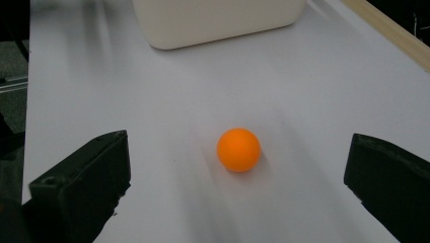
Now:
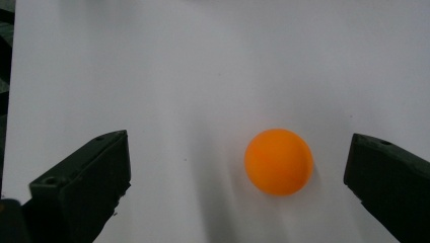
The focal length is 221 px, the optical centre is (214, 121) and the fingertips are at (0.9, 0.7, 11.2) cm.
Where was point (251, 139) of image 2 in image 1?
[219, 137]
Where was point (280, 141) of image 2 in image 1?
[240, 135]
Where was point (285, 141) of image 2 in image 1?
[243, 134]
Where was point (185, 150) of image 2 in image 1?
[172, 154]
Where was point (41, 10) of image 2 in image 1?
[52, 64]
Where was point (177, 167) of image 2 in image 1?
[168, 166]
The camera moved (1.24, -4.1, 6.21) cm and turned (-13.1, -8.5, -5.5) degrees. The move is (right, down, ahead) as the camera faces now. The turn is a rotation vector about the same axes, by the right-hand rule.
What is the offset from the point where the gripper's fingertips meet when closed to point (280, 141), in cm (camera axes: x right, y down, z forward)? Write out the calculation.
Match in image 1: (240, 135)
Lens distortion: small
Without the rotation = (240, 135) rotated by (13.1, 8.5, 5.5) degrees = (276, 88)
Shift in y = 88 - 141 = -53 px
Pixels from centre = 88 - 121 = -33 px
Depth = (focal length * move down - pixels from centre * move ahead) / shift = (221 * (-4.1) - (-33) * 6.21) / (-53) = (-906.1 - (-204.93)) / (-53) = -701.17 / (-53) = 13.2 cm
Right of the camera = (x - centre x) * depth / focal length = (280 - 214) * 13.2 / 221 = 3.9 cm
Down from the camera = (y - centre y) * depth / focal length = (141 - 121) * 13.2 / 221 = 1.2 cm
From the fingertips = (right, down, depth) - fingertips = (3.9, 1.2, 13.2) - (0.9, 0.7, 11.2) = (3.0, 0.5, 2.0) cm
Between the fingers? no
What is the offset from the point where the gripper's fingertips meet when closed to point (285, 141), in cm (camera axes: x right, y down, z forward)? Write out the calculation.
Match in image 1: (243, 134)
Lens distortion: small
Without the rotation = (243, 134) rotated by (13.1, 8.5, 5.5) degrees = (279, 87)
Shift in y = 87 - 141 = -54 px
Pixels from centre = 87 - 121 = -34 px
Depth = (focal length * move down - pixels from centre * move ahead) / shift = (221 * (-4.1) - (-34) * 6.21) / (-54) = (-906.1 - (-211.14)) / (-54) = -694.96 / (-54) = 12.9 cm
Right of the camera = (x - centre x) * depth / focal length = (285 - 214) * 12.9 / 221 = 4.1 cm
Down from the camera = (y - centre y) * depth / focal length = (141 - 121) * 12.9 / 221 = 1.2 cm
From the fingertips = (right, down, depth) - fingertips = (4.1, 1.2, 12.9) - (0.9, 0.7, 11.2) = (3.2, 0.5, 1.7) cm
Between the fingers? maybe
